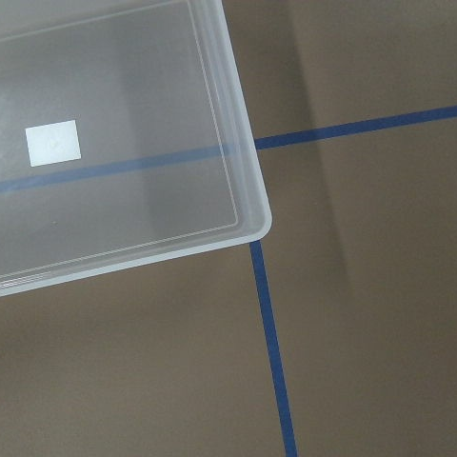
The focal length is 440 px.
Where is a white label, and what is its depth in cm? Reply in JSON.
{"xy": [53, 142], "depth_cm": 39.0}
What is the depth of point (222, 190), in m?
0.389
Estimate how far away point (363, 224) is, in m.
0.389
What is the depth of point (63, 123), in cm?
39.0
